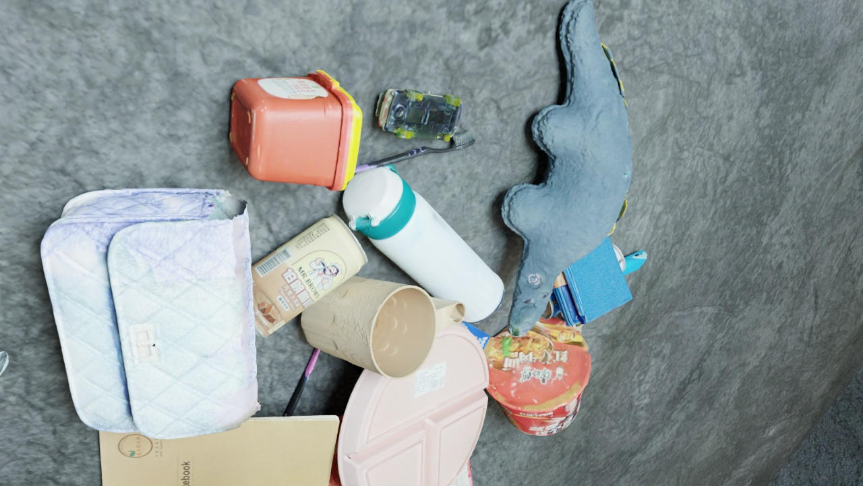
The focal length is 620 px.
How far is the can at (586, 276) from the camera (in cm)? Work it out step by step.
Edge pixels: (552, 314), (624, 275)
Physical size across the view ≈ 10.7 cm
Size in the image = sqrt((624 - 552)^2 + (314 - 275)^2) = 82 px
Distance = focal length * physical size / size in the image = 620 * 10.7 / 82 = 80.9 cm
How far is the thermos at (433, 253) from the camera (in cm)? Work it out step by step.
Edge pixels: (352, 178), (489, 315)
Physical size across the view ≈ 19.5 cm
Size in the image = sqrt((489 - 352)^2 + (315 - 178)^2) = 194 px
Distance = focal length * physical size / size in the image = 620 * 19.5 / 194 = 62.3 cm
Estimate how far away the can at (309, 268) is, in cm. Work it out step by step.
Edge pixels: (254, 316), (359, 242)
Physical size across the view ≈ 11.4 cm
Size in the image = sqrt((359 - 254)^2 + (316 - 242)^2) = 128 px
Distance = focal length * physical size / size in the image = 620 * 11.4 / 128 = 55.2 cm
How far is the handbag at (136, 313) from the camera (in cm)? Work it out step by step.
Edge pixels: (152, 188), (152, 438)
Physical size across the view ≈ 18.8 cm
Size in the image = 438 - 188 = 250 px
Distance = focal length * physical size / size in the image = 620 * 18.8 / 250 = 46.6 cm
